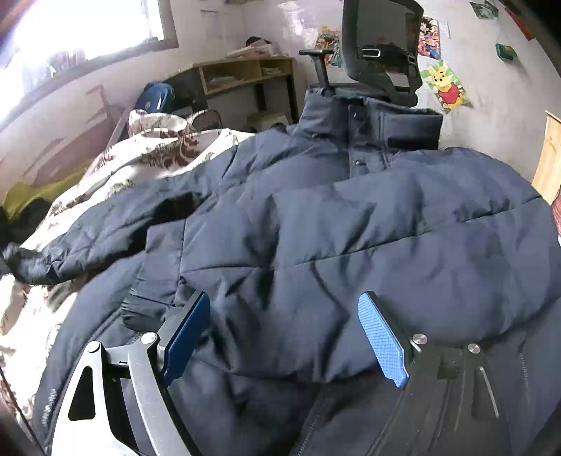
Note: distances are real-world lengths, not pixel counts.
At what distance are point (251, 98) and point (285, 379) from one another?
1.934 meters

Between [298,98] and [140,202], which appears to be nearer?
[140,202]

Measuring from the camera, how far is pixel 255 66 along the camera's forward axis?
96.9 centimetres

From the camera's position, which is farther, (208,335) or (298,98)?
(298,98)

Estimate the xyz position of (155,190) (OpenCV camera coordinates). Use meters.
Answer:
(-0.219, -0.080, 0.321)

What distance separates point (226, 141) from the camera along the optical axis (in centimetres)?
51.5

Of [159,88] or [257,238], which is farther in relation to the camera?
[159,88]

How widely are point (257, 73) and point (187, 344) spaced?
137.6cm

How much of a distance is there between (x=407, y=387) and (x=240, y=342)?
10.0 centimetres

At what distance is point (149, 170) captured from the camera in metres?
0.418

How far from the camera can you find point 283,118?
1426mm

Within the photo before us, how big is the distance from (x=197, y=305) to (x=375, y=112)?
40.6cm

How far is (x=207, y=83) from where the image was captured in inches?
28.58

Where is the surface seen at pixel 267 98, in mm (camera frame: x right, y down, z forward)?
(-145, -1282, 1696)

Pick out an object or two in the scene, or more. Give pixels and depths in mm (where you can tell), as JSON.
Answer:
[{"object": "navy padded jacket", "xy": [350, 228]}, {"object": "cream satin quilt", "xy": [154, 154], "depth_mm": 437}]

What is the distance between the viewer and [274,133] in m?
0.412

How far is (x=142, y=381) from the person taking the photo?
1.72 inches

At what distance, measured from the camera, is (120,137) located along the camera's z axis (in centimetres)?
69.9
